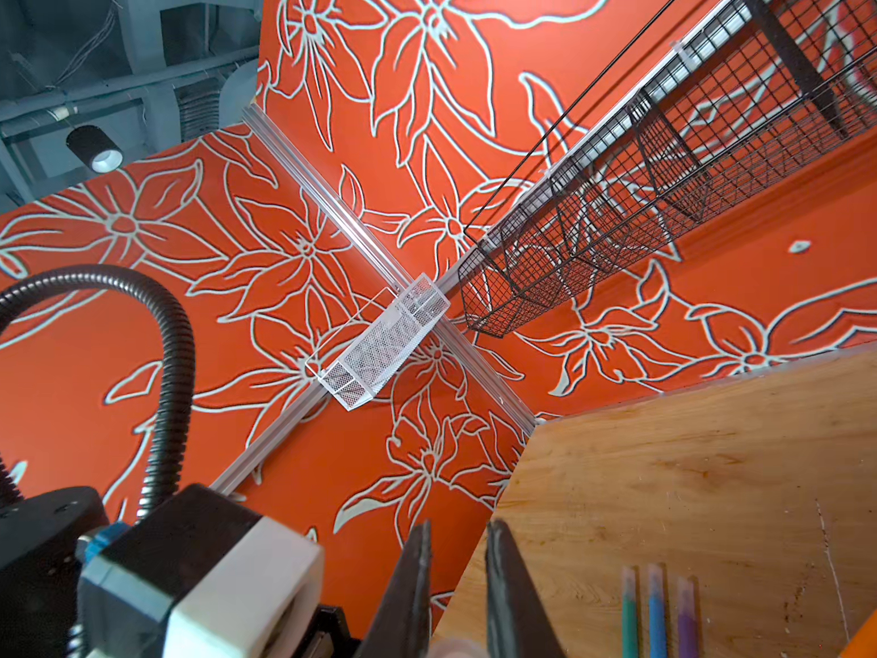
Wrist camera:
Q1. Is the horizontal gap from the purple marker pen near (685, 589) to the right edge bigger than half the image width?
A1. no

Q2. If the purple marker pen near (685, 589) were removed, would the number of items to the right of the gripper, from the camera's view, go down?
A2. yes

